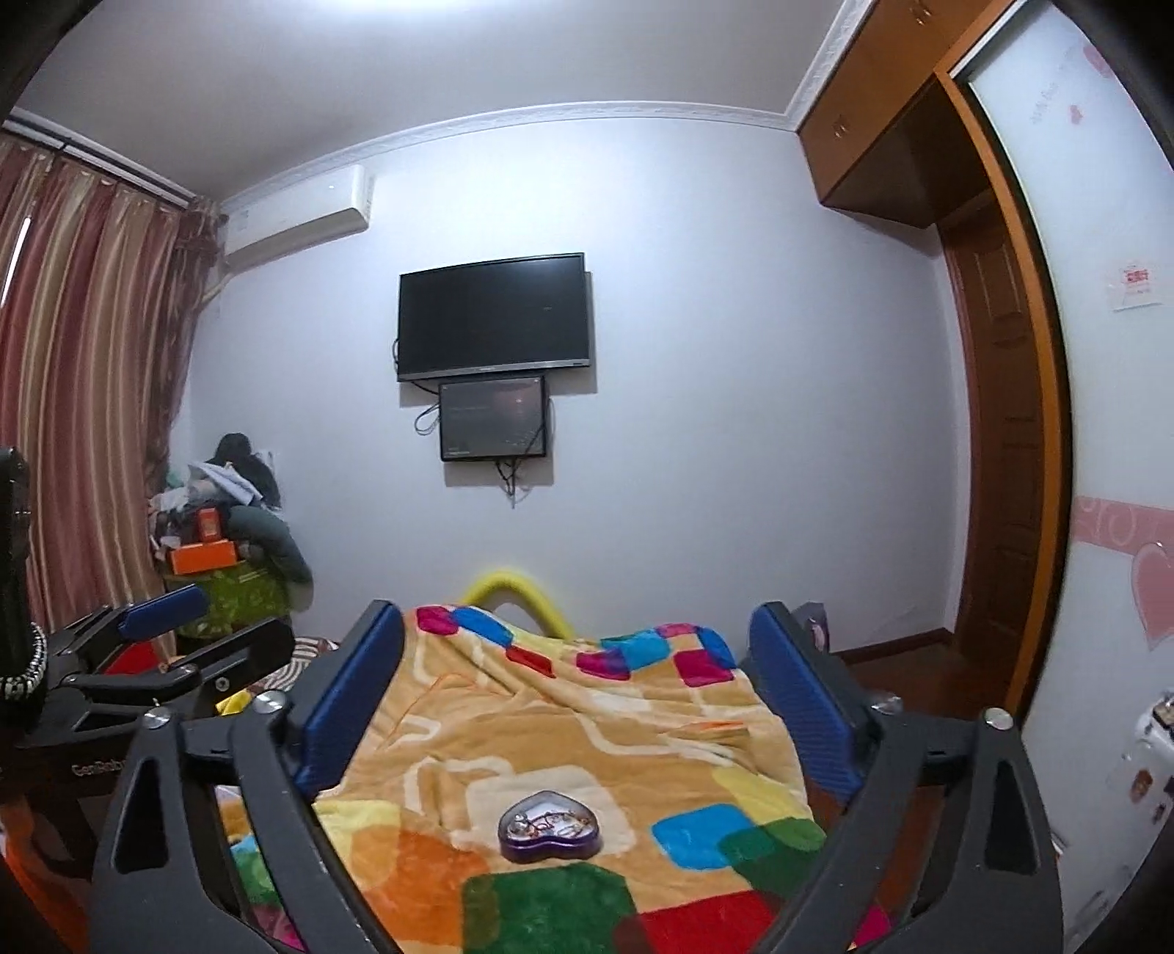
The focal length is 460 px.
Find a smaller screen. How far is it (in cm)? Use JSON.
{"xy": [494, 428], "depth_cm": 158.6}
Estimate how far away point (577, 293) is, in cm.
153.7
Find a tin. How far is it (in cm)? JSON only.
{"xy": [551, 824], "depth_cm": 38.0}
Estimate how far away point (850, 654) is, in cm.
164.1
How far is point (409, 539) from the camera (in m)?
1.717
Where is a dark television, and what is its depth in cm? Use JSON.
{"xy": [494, 318], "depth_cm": 156.0}
